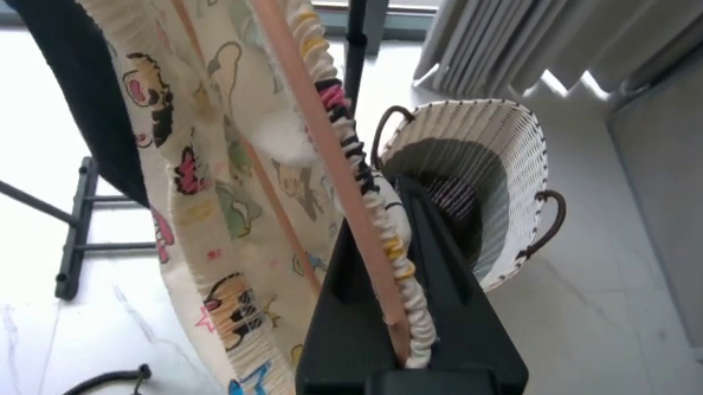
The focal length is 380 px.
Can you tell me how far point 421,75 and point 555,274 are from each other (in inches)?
30.77

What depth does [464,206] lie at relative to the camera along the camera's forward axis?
1.112 metres

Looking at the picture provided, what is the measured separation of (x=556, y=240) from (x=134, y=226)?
128.6 centimetres

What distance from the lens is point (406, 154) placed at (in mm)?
946

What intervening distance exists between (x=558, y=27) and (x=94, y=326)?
1.517m

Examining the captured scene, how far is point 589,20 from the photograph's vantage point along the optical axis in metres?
1.116

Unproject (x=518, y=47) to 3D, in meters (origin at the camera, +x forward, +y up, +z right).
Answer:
(1.123, 0.443, 0.496)

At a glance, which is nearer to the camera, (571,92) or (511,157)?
(511,157)

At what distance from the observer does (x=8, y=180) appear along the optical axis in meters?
1.119

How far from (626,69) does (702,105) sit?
0.852 ft

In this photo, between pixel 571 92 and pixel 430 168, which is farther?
pixel 571 92

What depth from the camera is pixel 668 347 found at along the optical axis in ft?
3.672

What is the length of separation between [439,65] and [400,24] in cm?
24.2

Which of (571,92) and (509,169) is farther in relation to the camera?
(571,92)

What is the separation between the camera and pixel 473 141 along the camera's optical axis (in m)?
0.937

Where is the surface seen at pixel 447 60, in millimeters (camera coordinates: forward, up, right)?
(1208, 432, 306)

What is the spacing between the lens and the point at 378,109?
4.235ft

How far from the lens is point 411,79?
1.345 m

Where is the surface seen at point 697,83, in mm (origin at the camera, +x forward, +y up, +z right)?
(1111, 338, 1023)

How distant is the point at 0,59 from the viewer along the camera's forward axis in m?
1.240

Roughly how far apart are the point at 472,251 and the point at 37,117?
1375 millimetres
